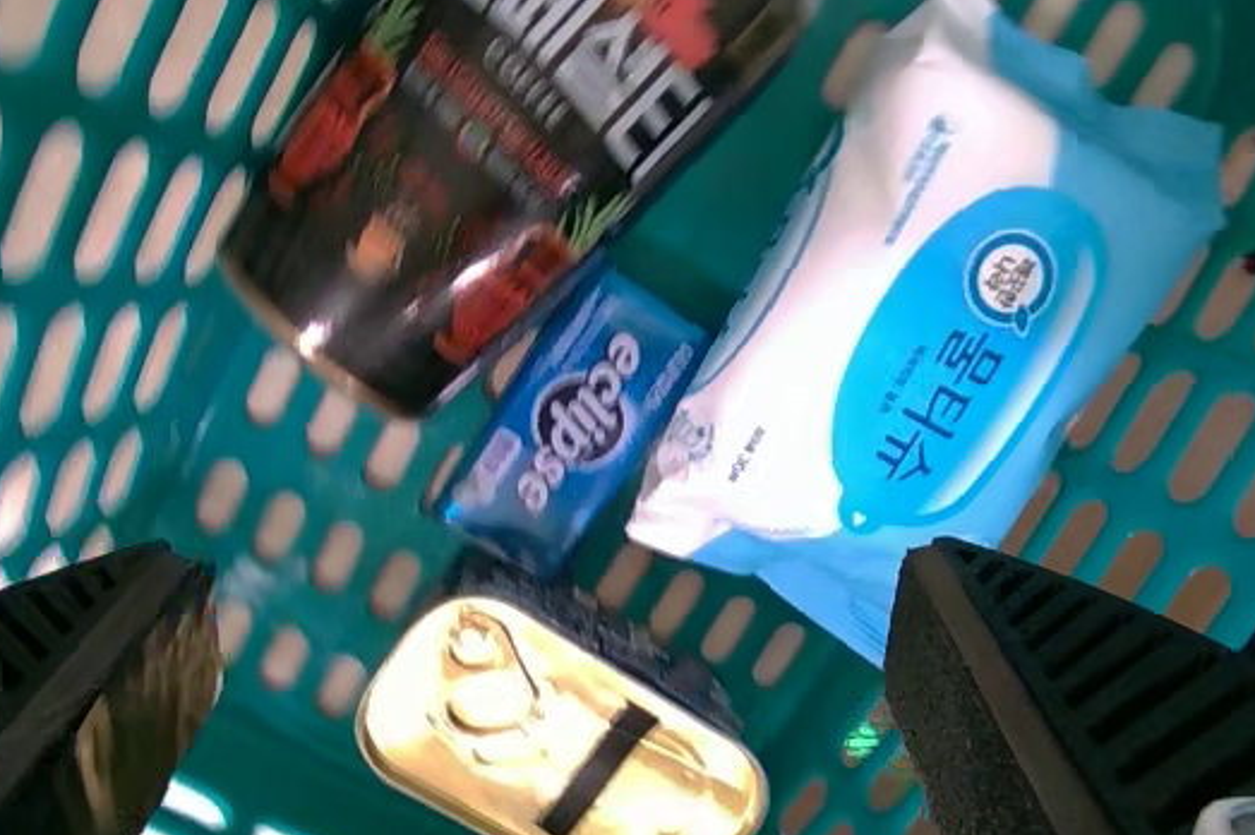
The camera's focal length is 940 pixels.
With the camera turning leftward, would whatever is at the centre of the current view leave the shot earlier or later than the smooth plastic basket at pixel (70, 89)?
earlier
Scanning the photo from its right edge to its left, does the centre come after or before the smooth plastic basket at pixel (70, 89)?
before
